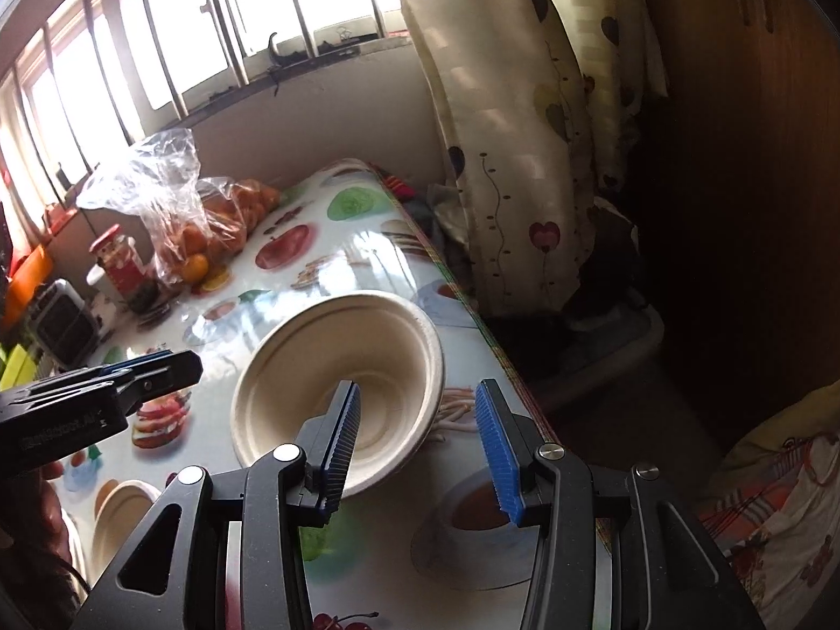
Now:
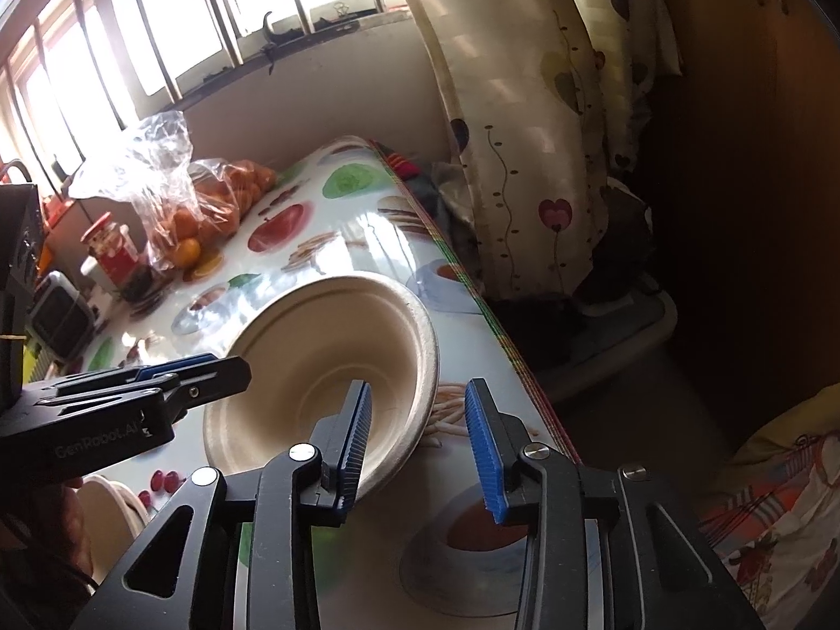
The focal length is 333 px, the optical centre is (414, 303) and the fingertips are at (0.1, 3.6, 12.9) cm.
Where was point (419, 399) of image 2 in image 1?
[428, 401]
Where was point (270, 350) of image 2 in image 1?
[289, 361]
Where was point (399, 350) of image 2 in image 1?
[408, 358]
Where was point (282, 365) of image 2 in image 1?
[301, 374]
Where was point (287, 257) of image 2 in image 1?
[296, 275]
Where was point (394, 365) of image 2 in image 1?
[403, 372]
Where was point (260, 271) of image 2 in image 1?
[269, 288]
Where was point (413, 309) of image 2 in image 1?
[421, 323]
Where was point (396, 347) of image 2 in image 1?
[405, 356]
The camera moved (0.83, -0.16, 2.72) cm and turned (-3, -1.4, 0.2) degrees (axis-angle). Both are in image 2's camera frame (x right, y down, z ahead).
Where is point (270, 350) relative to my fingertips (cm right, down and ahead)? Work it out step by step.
Match in image 1: (289, 361)
Lens distortion: too large to triangulate
Estimated depth ≈ 18.4 cm
Right of the camera ≈ -8.6 cm
Down from the camera ≈ 2.8 cm
Offset = (right, down, depth) − fingertips = (-8.6, 2.8, 18.4) − (0.1, 3.6, 12.9) = (-8.7, -0.8, 5.5) cm
Is that point where the fingertips would close? no
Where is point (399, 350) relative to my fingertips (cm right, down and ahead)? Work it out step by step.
Match in image 1: (408, 358)
Lens distortion: small
With the camera's turn undone = (408, 358) rotated by (3, 1.4, -0.2) degrees = (416, 340)
Parallax in x = 416 − 399 = 17 px
Pixels from centre = 416 − 414 = 2 px
Depth = (focal length × move right − pixels from centre × move ahead) / parallax = (333 × 0.83 − 2 × 2.72) / 17 = (276.39 − 5.44) / 17 = 270.95 / 17 = 15.9 cm
Right of the camera = (x − centre x) × depth / focal length = (399 − 414) × 15.9 / 333 = -0.7 cm
Down from the camera = (y − centre y) × depth / focal length = (350 − 303) × 15.9 / 333 = 2.2 cm
Offset = (right, down, depth) − fingertips = (-0.7, 2.2, 15.9) − (0.1, 3.6, 12.9) = (-0.8, -1.4, 3.0) cm
Is that point where the fingertips would close? no
